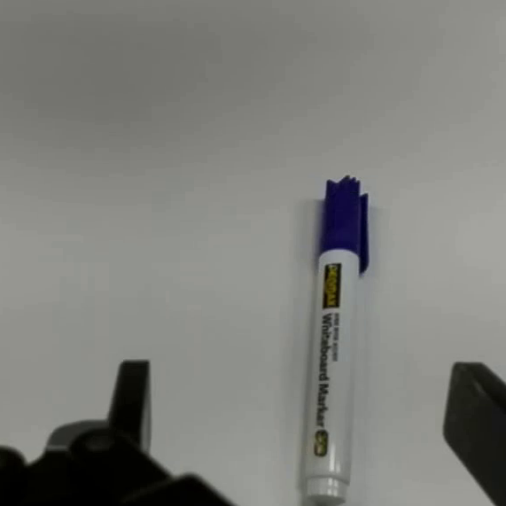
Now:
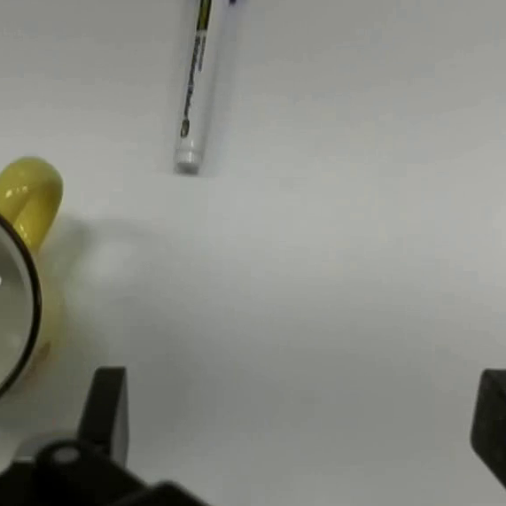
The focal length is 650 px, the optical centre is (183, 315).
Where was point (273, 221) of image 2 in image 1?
out of view
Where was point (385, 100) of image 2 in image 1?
out of view
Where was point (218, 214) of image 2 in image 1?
out of view
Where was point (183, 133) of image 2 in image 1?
[320, 457]
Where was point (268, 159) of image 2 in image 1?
[450, 499]
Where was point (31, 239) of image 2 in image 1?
out of view
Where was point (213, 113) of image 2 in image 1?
[359, 429]
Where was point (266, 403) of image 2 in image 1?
out of view
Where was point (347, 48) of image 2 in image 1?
out of view
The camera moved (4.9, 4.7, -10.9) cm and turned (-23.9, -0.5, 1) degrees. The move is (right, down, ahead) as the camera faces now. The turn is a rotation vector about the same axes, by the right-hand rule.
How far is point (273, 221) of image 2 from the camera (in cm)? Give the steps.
Same point in image 1: out of view, so can't triangulate
Depth by eye ≈ 33.3 cm
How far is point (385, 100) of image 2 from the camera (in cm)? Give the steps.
Same point in image 1: out of view, so can't triangulate
Depth by eye ≈ 33.8 cm
